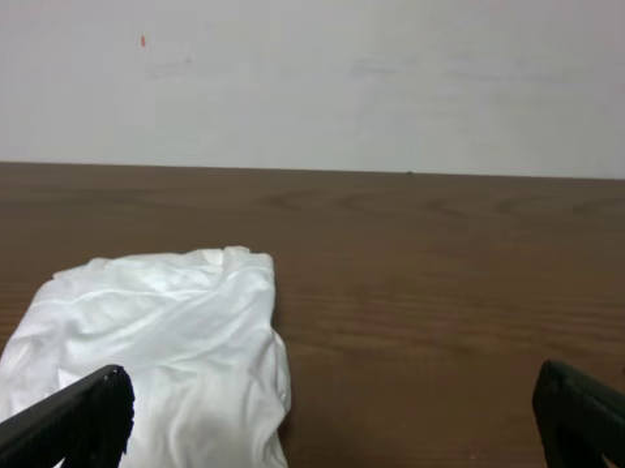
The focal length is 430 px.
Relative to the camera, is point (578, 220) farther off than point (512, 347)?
yes
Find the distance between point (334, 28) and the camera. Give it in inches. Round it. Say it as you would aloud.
twenty-one inches
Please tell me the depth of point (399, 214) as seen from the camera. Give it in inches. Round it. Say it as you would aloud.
twenty inches
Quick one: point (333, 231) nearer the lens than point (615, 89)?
yes
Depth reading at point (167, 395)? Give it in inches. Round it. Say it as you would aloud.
nine inches
